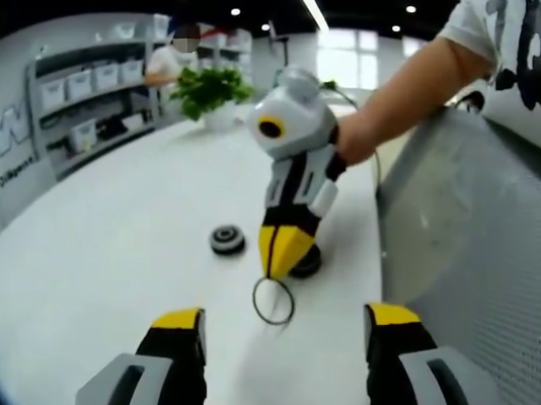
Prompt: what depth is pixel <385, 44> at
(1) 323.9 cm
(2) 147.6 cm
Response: 1

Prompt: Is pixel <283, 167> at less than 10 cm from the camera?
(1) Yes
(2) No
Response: 2

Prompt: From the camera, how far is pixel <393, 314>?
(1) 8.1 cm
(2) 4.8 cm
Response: 1

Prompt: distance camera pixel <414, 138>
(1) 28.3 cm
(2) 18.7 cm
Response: 1

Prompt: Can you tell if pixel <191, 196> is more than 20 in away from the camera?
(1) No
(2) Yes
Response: 1

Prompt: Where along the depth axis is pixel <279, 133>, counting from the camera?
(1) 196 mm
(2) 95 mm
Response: 1

